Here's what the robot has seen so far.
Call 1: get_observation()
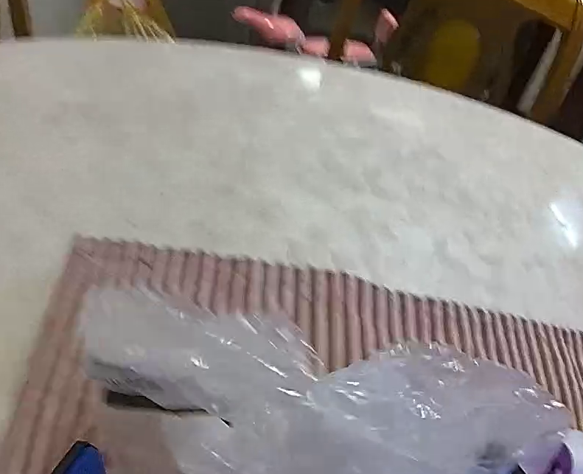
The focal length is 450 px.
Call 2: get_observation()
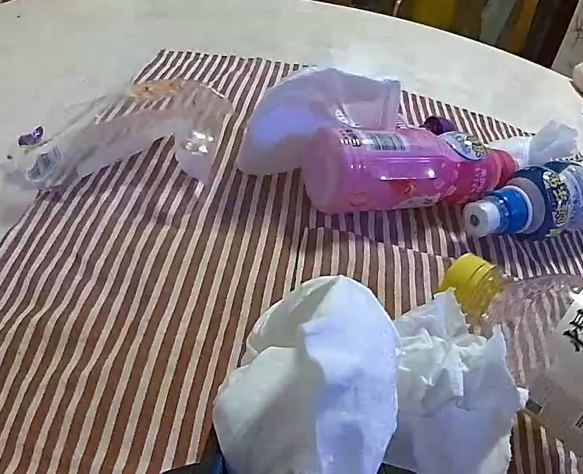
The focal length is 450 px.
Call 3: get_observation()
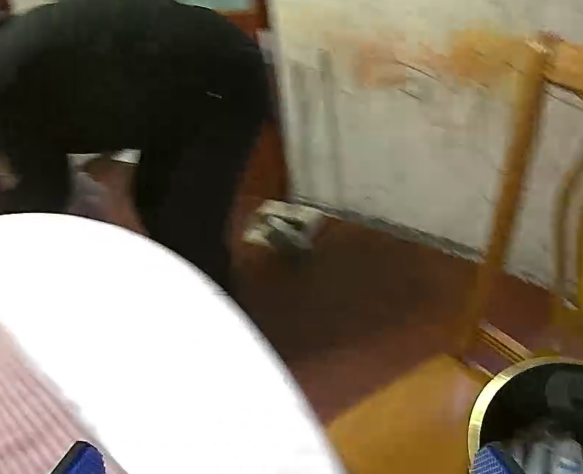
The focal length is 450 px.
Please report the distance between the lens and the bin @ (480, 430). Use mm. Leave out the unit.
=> 398
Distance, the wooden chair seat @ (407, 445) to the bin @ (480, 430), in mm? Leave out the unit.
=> 273
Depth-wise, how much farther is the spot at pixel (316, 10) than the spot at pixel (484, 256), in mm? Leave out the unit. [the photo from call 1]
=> 1971
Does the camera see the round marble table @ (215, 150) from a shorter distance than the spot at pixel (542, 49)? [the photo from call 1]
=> Yes.
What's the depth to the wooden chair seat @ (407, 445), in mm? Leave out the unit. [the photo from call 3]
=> 637
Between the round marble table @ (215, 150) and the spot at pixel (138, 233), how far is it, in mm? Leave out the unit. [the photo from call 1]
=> 99
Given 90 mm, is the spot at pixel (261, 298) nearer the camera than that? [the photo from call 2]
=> No.
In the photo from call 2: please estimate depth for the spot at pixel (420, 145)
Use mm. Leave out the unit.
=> 270
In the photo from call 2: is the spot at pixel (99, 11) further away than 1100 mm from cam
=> No.
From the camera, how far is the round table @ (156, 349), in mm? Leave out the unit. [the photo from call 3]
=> 366
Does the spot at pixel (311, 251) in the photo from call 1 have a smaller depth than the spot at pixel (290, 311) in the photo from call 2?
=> No.
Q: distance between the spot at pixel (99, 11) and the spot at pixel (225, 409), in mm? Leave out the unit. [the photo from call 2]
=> 646
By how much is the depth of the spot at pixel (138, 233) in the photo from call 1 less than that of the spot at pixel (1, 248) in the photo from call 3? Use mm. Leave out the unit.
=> 299
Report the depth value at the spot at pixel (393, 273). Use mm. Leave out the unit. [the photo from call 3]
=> 1669
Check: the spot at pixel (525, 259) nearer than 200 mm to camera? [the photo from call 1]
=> No.
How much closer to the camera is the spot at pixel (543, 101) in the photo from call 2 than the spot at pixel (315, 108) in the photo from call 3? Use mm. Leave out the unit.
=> 1212
